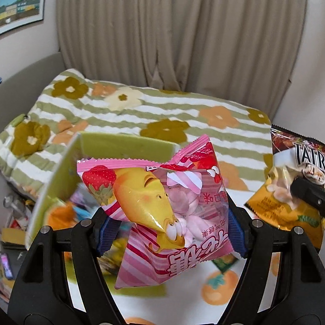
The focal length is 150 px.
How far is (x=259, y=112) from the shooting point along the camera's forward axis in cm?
109.2

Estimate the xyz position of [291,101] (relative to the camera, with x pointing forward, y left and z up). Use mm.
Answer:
(851, -1049, 488)

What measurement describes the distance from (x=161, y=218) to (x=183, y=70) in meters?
1.292

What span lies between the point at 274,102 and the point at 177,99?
0.913 m

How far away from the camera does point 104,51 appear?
101.7 centimetres

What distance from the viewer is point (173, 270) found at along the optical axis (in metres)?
0.092

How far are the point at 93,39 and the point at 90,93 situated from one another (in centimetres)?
50.3

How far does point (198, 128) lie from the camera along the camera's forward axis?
912 millimetres

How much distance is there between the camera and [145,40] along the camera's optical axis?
896 mm

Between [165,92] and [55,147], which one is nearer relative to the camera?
[55,147]

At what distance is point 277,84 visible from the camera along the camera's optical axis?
0.927 meters

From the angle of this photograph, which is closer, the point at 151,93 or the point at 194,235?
the point at 194,235

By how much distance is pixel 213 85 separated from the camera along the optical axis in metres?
1.156

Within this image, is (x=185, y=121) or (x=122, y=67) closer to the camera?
(x=185, y=121)

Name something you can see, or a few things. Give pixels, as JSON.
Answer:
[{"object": "chip bag", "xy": [305, 175]}]

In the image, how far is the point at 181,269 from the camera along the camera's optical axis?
0.094 metres

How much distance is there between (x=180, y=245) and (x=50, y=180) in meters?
0.298

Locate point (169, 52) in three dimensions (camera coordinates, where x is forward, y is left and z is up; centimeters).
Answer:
(94.5, -4.3, 83.0)
